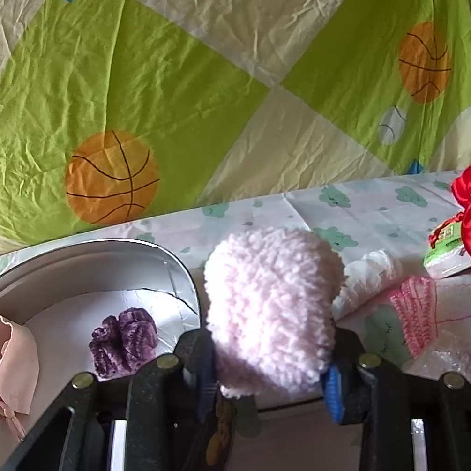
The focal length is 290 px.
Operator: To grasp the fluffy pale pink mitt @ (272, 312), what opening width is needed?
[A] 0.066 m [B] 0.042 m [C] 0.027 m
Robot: B
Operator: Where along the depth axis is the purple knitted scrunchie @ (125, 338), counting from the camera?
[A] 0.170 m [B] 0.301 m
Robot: A
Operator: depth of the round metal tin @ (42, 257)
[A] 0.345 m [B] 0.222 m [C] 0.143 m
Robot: B
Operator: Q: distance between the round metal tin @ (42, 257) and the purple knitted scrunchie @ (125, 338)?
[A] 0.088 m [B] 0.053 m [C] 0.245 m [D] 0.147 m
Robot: D
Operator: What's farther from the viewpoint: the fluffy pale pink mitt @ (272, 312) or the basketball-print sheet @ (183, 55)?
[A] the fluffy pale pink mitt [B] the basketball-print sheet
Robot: B
